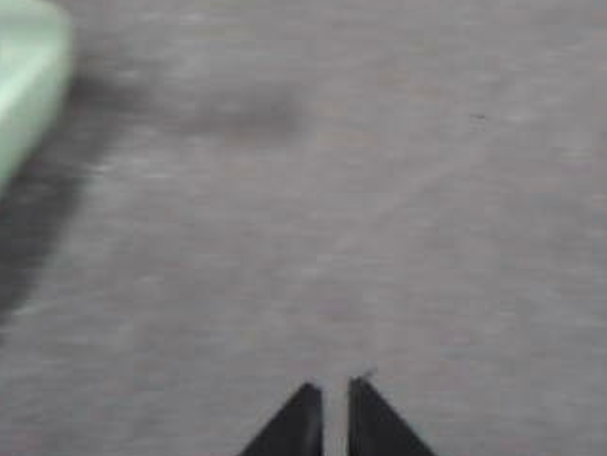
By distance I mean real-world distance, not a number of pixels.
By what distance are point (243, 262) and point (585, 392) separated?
0.440ft

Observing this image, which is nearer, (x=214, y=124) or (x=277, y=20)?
(x=214, y=124)

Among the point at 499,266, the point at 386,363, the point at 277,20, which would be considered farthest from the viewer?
the point at 277,20

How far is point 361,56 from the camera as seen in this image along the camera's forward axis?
50.1 cm

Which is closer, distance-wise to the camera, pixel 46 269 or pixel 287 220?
pixel 46 269

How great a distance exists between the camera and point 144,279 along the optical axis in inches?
12.75

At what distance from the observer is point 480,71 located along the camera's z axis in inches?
19.47

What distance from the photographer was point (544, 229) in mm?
368

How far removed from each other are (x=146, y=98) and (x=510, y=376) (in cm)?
24.0

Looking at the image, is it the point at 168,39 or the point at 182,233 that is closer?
the point at 182,233

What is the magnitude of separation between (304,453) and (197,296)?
0.727 feet

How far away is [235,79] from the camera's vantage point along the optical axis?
46.5 centimetres

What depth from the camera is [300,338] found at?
11.94 inches

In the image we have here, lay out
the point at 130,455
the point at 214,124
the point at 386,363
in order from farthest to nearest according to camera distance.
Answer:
1. the point at 214,124
2. the point at 386,363
3. the point at 130,455

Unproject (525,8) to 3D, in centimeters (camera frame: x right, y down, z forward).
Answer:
(15.3, -15.2, 58.6)

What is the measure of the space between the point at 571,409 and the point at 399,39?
30.1cm

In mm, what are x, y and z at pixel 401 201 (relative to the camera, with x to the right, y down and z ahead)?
(44, -12, 379)

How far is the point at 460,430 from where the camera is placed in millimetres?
274

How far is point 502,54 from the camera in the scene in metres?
0.518

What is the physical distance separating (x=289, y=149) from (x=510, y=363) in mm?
158

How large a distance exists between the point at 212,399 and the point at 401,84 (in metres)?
0.253

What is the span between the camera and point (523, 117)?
17.83 inches

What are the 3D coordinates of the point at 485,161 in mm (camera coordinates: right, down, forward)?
(88, -32, 412)
